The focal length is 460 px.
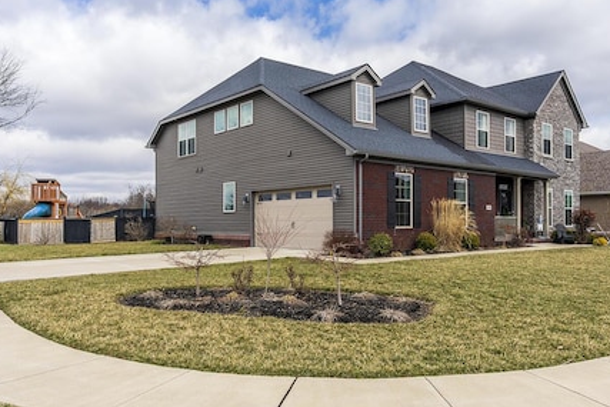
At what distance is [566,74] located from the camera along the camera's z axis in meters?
24.1

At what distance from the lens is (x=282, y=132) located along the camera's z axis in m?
18.2

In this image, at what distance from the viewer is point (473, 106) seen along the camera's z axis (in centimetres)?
2054

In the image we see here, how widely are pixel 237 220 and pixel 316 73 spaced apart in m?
8.44

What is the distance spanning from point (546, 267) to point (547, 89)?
50.4 ft

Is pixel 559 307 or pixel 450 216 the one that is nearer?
pixel 559 307

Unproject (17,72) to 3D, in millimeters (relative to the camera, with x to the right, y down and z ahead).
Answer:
(-19812, -9222, 34370)

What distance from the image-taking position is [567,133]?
24786 mm

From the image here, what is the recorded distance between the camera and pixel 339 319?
650 cm

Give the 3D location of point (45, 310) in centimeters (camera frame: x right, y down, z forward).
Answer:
(-381, 157, 740)

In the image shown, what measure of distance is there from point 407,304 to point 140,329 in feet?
12.9

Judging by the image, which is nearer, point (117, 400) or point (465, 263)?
point (117, 400)

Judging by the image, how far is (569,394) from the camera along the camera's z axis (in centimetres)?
364

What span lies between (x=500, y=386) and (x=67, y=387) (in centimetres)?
367

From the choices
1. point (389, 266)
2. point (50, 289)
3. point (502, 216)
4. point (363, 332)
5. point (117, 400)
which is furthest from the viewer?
point (502, 216)

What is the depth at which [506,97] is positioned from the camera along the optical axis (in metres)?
24.6

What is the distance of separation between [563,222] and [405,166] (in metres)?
13.3

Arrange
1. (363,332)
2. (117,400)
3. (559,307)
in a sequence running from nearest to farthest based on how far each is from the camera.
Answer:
(117,400)
(363,332)
(559,307)

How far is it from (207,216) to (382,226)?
394 inches

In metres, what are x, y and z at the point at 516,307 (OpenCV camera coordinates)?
(3.31, 1.63, 6.97)

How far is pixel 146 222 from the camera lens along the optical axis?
26.4 meters

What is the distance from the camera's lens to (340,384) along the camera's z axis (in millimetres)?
4015

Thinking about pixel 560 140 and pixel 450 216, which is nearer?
pixel 450 216
